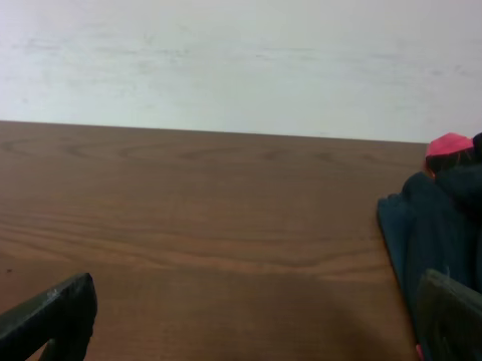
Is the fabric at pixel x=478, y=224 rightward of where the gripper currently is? yes
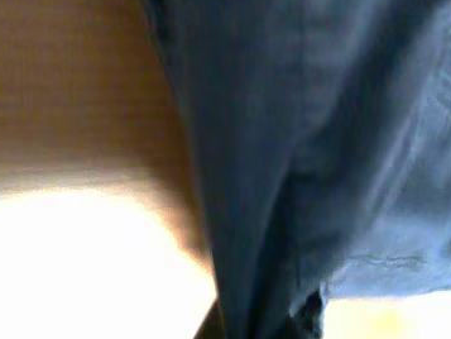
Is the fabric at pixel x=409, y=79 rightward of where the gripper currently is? yes
